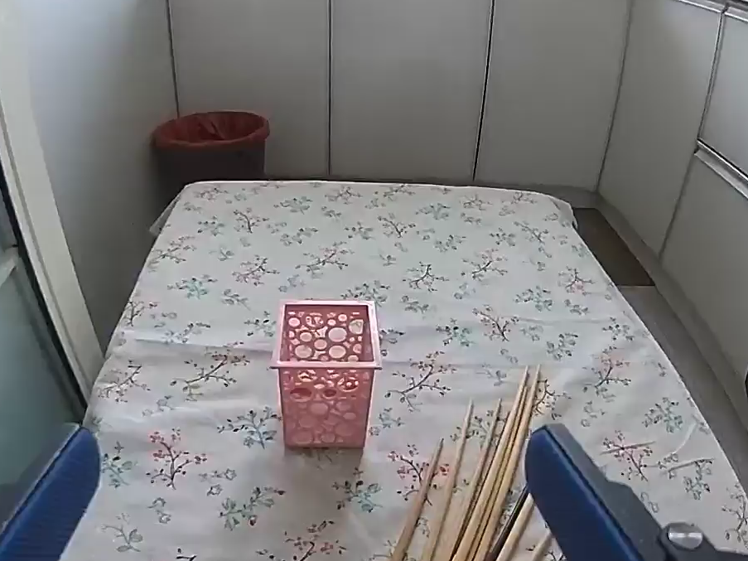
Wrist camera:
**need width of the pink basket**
0.068 m

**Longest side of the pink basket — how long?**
0.118 m

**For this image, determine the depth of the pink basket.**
0.372 m

